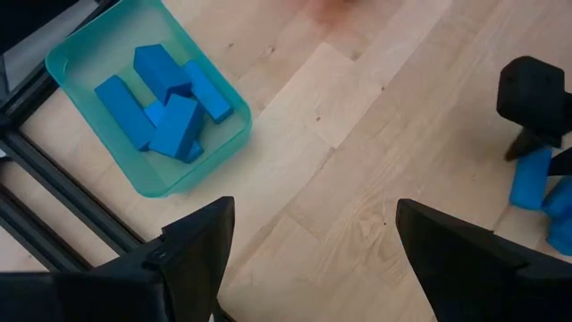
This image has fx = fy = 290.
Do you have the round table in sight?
no
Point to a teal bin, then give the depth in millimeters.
(72,58), 319 mm
